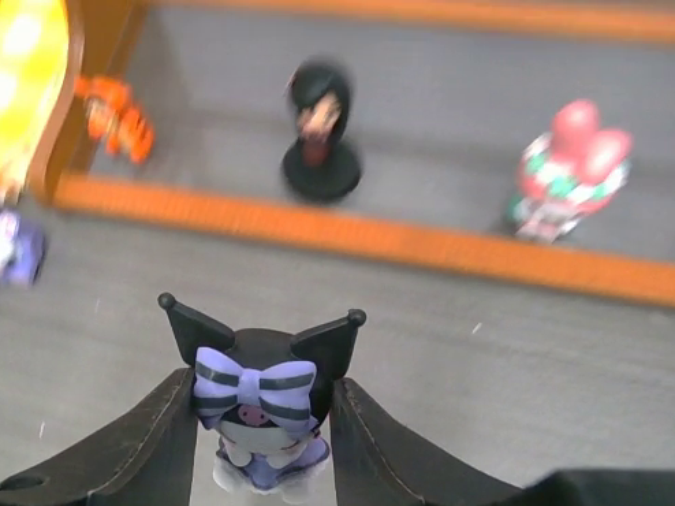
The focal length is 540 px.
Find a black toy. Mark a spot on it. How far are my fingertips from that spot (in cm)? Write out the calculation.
Where the fingertips would meet: pixel (262, 392), depth ~ 14.9 cm
Black toy: pixel (320, 167), depth ~ 30.3 cm
Forward = object depth - fingertip depth = 30.3 - 14.9 = 15.4 cm
Right of the fingertips ~ 3.0 cm
Down from the fingertips ~ -10.9 cm
Total distance = sqrt(forward**2 + right**2 + down**2) = sqrt(15.4**2 + 3.0**2 + (-10.9)**2) = 19.1 cm
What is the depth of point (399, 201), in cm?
31.2
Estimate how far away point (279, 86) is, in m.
0.345
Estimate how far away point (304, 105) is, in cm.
27.1
